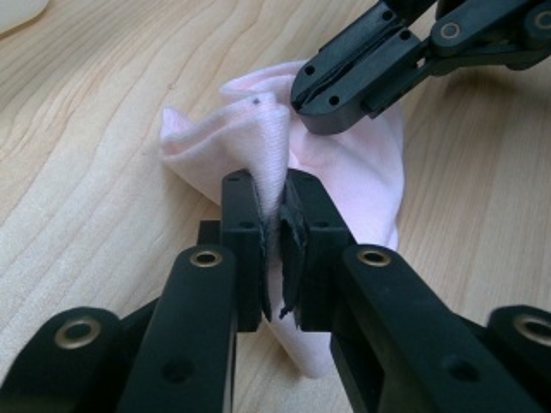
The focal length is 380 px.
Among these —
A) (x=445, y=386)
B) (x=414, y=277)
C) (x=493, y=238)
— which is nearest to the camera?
(x=445, y=386)

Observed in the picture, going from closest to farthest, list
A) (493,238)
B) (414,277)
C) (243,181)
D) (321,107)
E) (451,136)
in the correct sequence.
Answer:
(414,277) → (243,181) → (321,107) → (493,238) → (451,136)

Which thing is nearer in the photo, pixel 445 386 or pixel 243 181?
pixel 445 386

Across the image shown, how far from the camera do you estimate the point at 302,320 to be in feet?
0.27

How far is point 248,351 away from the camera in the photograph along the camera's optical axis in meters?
0.12

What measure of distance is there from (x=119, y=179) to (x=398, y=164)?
116 mm

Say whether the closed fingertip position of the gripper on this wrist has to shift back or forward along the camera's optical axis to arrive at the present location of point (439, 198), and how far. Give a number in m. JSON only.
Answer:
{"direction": "forward", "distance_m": 0.061}

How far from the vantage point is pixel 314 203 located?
88 millimetres

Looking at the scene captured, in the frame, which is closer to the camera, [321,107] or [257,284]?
[257,284]

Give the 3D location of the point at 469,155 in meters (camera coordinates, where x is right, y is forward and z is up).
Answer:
(0.094, 0.192, 0.025)

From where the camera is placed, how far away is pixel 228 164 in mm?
101

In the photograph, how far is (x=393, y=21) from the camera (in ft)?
0.38

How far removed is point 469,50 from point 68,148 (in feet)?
0.47

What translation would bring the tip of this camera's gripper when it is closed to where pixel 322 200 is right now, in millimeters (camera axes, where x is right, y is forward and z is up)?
(11, -23, 3)

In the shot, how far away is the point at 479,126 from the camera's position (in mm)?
204

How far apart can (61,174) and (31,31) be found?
86 mm

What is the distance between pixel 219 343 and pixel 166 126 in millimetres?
113

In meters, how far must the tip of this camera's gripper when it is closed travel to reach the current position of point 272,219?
0.01

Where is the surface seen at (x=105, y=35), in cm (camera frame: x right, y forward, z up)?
(-8.5, 17.9, 8.6)

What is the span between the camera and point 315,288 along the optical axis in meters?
0.08

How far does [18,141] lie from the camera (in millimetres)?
139

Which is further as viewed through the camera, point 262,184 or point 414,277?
point 262,184

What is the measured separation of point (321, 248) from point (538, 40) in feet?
0.28

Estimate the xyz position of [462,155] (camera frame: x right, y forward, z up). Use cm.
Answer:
(9.0, 19.0, 2.5)

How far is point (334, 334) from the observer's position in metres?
0.08

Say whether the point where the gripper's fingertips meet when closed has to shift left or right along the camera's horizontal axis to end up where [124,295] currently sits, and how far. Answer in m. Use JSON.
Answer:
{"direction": "left", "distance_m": 0.050}
